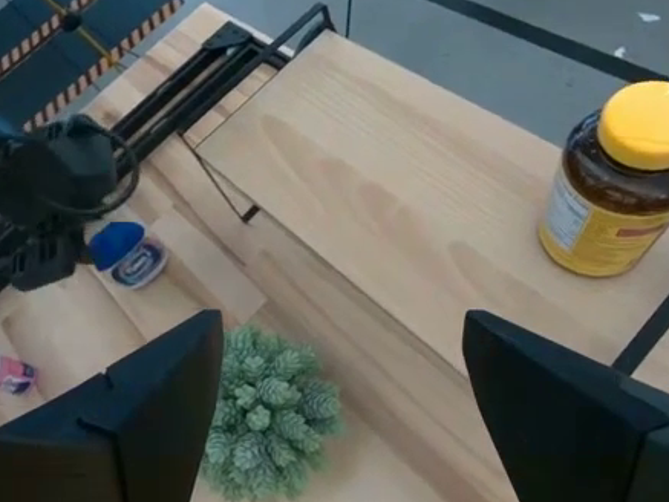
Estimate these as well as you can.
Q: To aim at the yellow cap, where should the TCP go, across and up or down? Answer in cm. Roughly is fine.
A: right by 17 centimetres and up by 2 centimetres
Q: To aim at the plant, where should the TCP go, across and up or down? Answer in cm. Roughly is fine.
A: left by 3 centimetres and down by 21 centimetres
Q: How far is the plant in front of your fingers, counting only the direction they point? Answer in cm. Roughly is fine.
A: roughly 23 centimetres
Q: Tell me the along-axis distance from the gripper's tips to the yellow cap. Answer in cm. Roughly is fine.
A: roughly 16 centimetres
